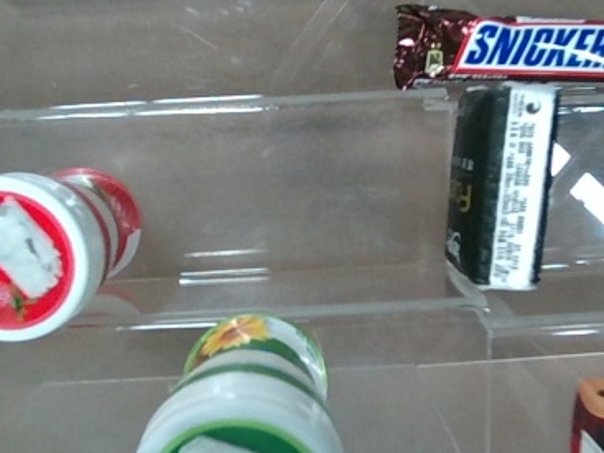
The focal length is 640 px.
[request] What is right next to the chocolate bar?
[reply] A black box with a white label.
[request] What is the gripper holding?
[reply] Nothing that can be seen.
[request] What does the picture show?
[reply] A view of clear plastic shelving with a Snickers bar, a black box with a white label, and red-and-white and green-and-white containers.
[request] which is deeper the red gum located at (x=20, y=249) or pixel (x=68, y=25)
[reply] Pixel (x=68, y=25)
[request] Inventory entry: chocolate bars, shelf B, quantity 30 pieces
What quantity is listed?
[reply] The listed quantity is 30 pieces.
